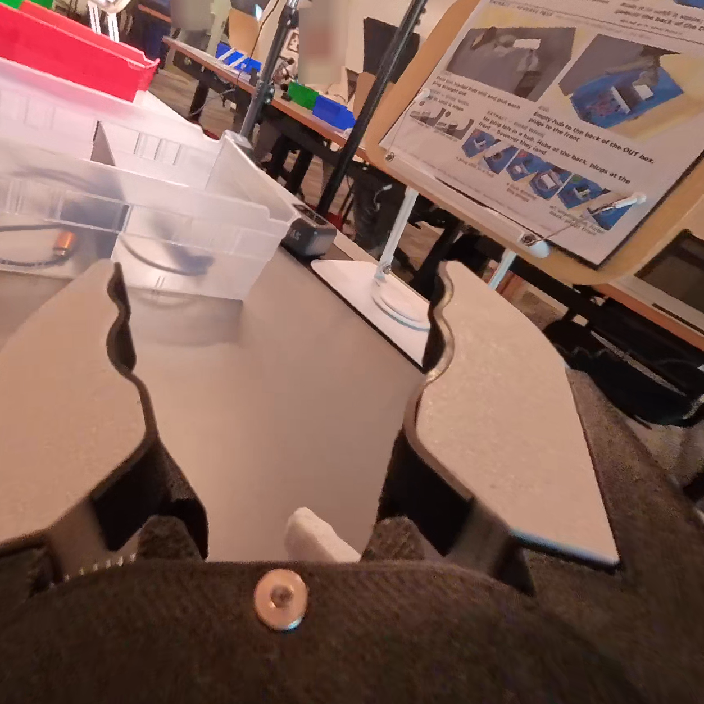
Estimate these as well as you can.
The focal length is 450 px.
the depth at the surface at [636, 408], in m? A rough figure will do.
Its depth is about 1.79 m.

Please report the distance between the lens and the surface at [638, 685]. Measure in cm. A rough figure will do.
The depth is 6 cm.

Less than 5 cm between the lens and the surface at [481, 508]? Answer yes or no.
No

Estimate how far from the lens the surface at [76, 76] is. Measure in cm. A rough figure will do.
Roughly 67 cm from the viewpoint.

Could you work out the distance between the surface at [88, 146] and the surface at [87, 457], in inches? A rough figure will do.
About 20 in, straight-line.

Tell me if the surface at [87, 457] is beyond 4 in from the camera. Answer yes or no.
No

